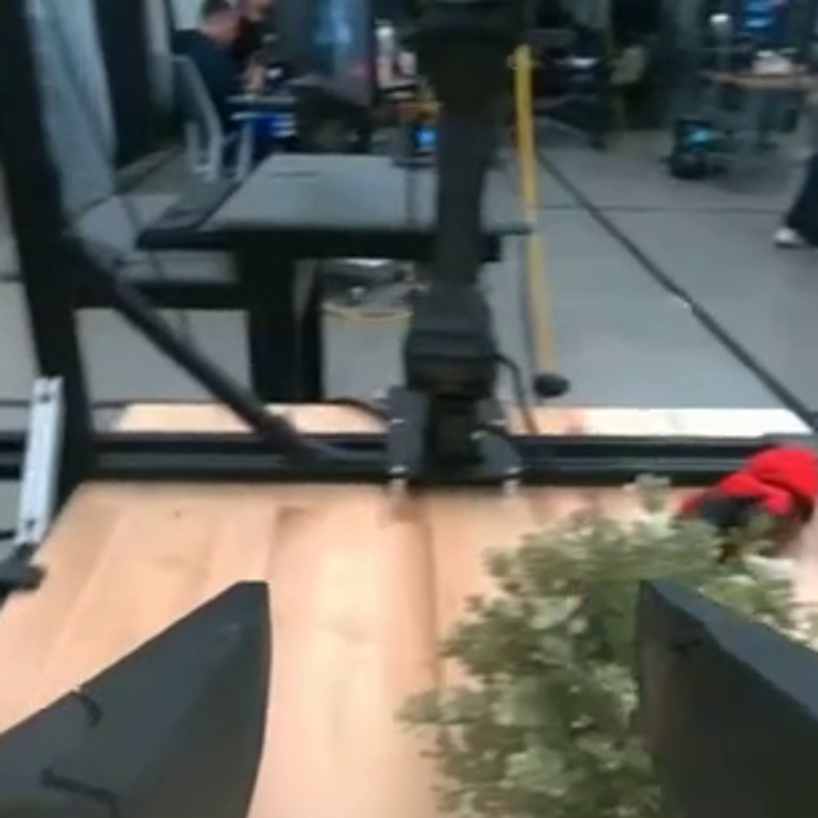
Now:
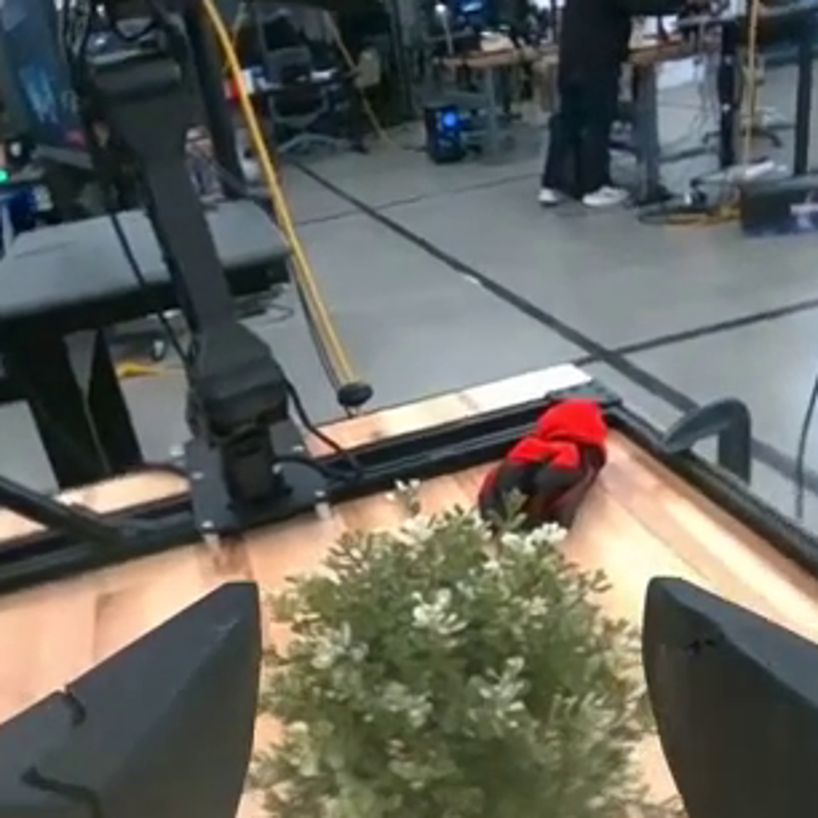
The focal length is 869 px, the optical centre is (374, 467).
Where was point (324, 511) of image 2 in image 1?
[511, 489]
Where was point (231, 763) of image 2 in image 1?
on the gripper
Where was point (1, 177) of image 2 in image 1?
[251, 97]
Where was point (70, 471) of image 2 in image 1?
[268, 387]
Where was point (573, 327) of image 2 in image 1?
[777, 377]
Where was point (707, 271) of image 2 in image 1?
out of view
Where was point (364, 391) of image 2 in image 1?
[561, 385]
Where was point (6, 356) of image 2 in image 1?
[241, 266]
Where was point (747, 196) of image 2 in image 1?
out of view
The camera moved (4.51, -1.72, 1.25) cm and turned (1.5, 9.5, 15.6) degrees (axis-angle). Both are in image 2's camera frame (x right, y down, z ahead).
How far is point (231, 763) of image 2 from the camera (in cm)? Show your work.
Match in image 1: it moves with the camera, so can't triangulate
Depth ≈ 8.9 cm
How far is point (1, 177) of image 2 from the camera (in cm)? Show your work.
Match in image 1: (251, 97)
Lens distortion: small
With the camera's turn undone = (251, 97) rotated by (-1.5, -9.5, -15.6) degrees = (5, 175)
Shift in x = 5 - 1 = 4 px, too small to triangulate
Depth ≈ 408.2 cm
